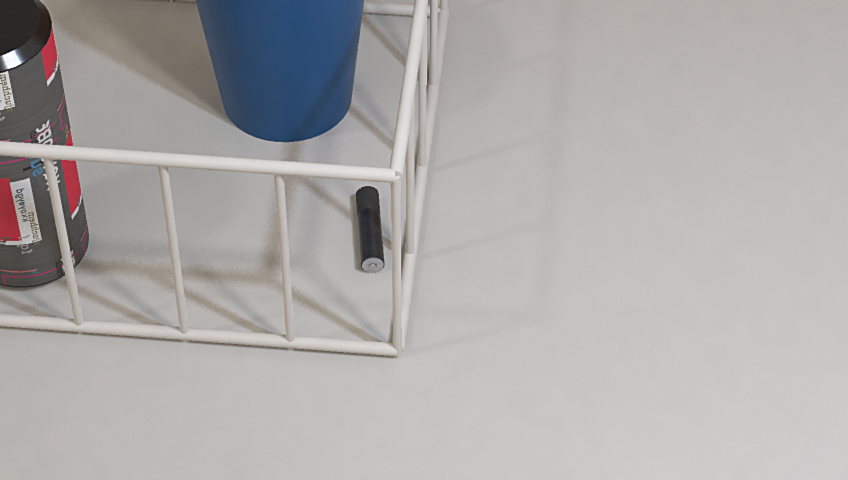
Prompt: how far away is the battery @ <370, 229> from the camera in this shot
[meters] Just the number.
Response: 0.904

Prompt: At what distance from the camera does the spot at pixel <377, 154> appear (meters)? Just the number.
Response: 0.951

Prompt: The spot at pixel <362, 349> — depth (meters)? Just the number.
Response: 0.864

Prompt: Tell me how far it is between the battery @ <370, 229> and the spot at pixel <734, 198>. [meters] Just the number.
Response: 0.168

